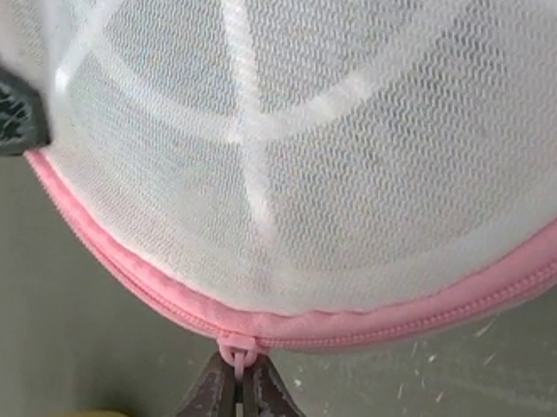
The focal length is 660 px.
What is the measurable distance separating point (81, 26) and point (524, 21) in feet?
0.269

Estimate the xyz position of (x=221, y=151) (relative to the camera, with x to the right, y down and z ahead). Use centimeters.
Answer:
(-1.0, -1.0, 12.1)

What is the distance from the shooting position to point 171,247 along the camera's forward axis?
13.2 cm

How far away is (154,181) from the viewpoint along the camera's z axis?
0.131 meters

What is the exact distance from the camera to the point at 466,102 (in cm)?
10.5

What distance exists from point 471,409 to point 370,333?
0.382 feet

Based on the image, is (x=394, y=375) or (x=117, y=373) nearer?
(x=394, y=375)

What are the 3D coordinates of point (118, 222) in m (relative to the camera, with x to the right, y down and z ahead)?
(-0.034, 0.003, 0.138)

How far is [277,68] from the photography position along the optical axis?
11.2 centimetres

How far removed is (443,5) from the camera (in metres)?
0.102

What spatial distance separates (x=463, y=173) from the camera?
108 mm

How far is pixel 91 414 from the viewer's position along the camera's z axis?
0.300m

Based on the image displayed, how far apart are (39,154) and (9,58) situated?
0.072 feet

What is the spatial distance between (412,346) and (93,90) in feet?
0.469

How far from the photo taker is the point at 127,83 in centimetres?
12.9

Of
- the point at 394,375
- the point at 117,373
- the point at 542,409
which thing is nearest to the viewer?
the point at 542,409

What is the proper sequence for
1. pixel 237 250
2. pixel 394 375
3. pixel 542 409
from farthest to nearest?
pixel 394 375 > pixel 542 409 > pixel 237 250

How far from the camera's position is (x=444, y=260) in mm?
113

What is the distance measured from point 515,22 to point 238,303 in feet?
0.220

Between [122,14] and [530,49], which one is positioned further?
[122,14]

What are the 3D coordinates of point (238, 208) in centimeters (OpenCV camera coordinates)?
(-0.7, 0.0, 12.2)

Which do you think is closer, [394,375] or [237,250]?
[237,250]

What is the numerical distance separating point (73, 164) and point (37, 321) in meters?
0.227
